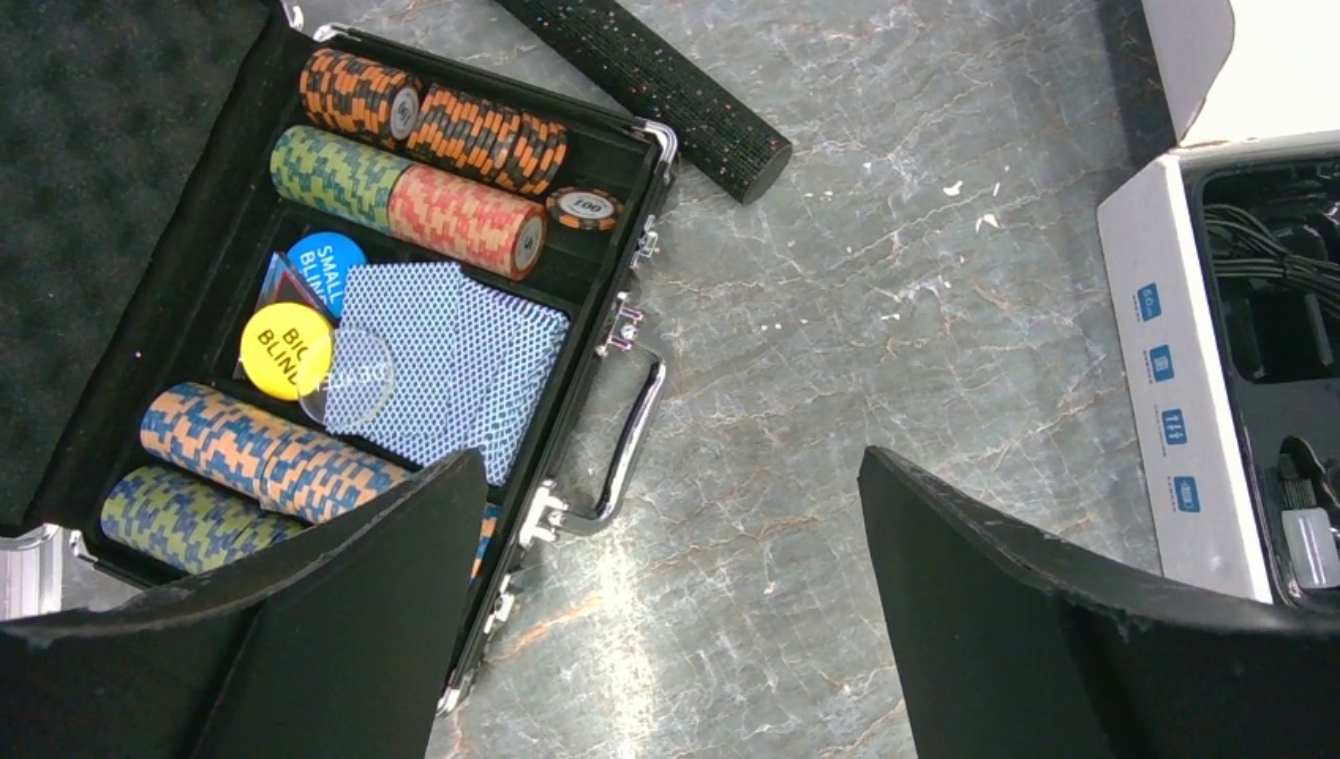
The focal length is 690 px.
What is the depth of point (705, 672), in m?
0.332
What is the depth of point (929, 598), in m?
0.109
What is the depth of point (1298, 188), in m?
0.318
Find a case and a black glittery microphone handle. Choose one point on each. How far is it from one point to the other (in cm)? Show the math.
Case: at (169, 347), depth ≈ 33.4 cm
Black glittery microphone handle: at (598, 35), depth ≈ 34.8 cm
Gap across the image ≈ 26.3 cm
Depth gap = 34.8 − 33.4 = 1.4 cm
Straight-line distance = √(gap across the image² + depth gap²) = √(26.3² + 1.4²) = 26.3 cm
